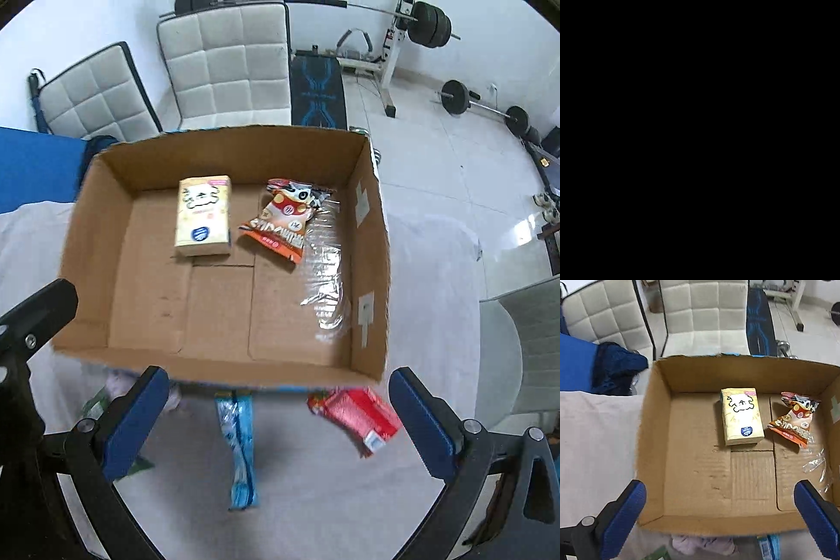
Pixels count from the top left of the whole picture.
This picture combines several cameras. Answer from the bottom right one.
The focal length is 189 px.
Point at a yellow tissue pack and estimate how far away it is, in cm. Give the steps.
Location: (741, 416)
Opposite edges: (722, 418), (760, 413)
Span in the image = sqrt((760 - 722)^2 + (418 - 413)^2) = 38 px
Real span ≈ 6.6 cm
Distance from the camera = focal length * real span / span in the image = 189 * 6.6 / 38 = 32.8 cm
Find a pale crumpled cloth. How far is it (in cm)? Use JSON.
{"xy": [702, 545], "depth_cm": 26.7}
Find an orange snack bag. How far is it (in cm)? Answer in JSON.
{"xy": [796, 419], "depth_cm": 31.6}
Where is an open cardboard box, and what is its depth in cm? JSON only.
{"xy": [653, 439], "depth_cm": 27.3}
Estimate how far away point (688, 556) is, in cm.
26.6
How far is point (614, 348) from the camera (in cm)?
72.1
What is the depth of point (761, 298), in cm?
135.6
